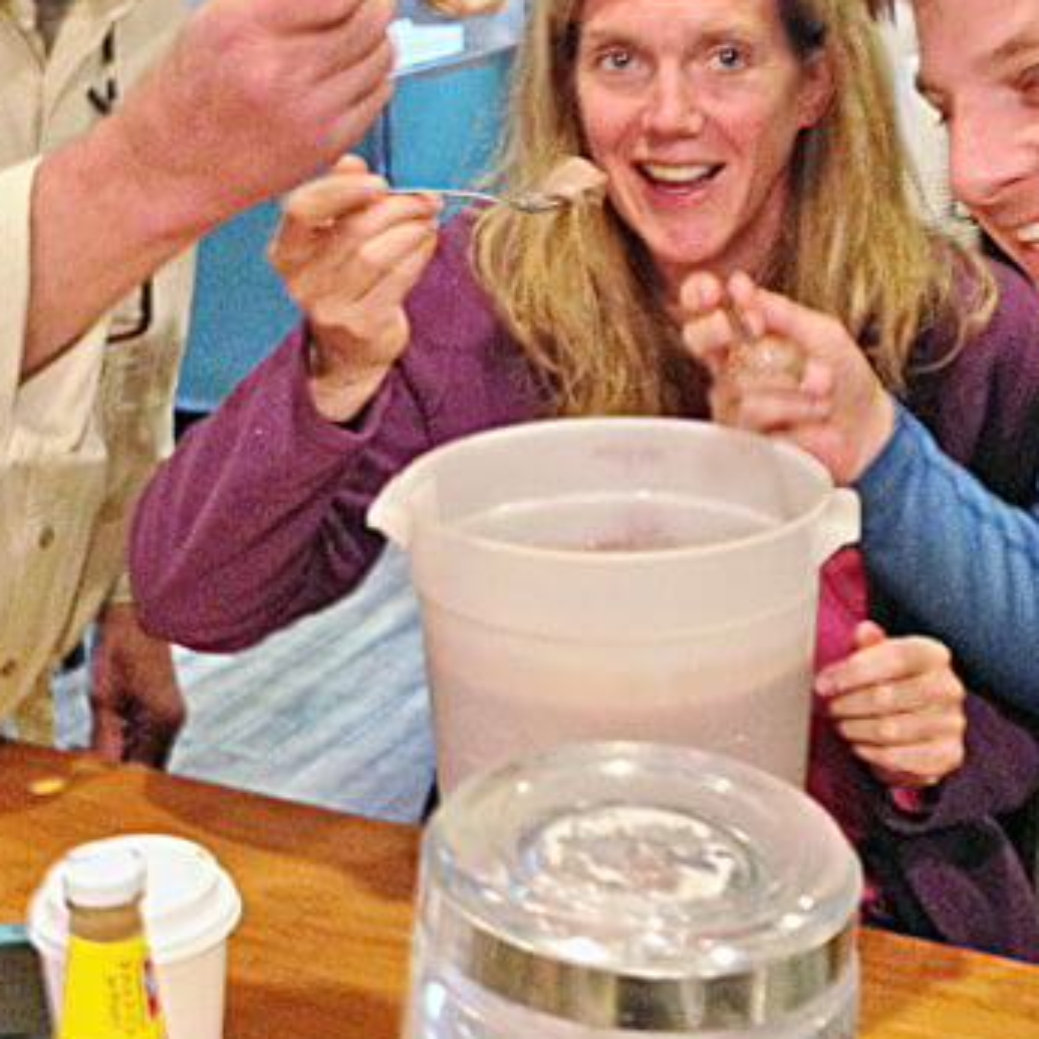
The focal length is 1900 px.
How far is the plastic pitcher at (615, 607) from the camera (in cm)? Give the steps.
Opposite edges: (369, 524), (860, 524)
Physical size ≈ 27.1 cm
Size in the image = 860 - 369 = 491 px
Distance = focal length · physical size / size in the image = 1900 · 27.1 / 491 = 104.9 cm
